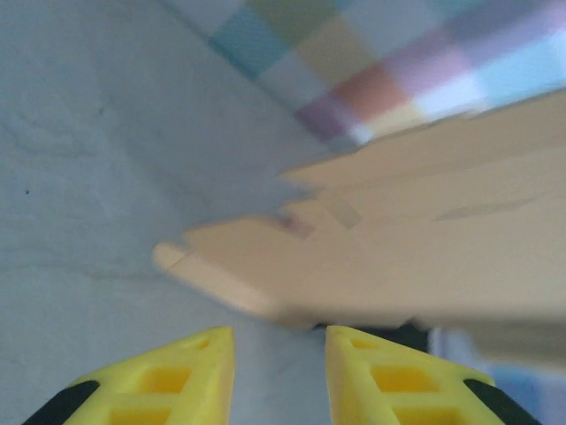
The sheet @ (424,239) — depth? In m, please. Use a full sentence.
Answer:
Along the camera's viewing axis, the sheet @ (424,239) is 0.23 m out.
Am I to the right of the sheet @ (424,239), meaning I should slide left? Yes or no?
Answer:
No.
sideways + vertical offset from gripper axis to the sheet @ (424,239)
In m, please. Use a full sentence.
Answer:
To center the sheet @ (424,239) on the tool axis, the gripper moves 0.10 m right and 0.04 m down.
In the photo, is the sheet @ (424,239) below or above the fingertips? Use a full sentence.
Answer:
In the photo, the sheet @ (424,239) is above the fingertips.
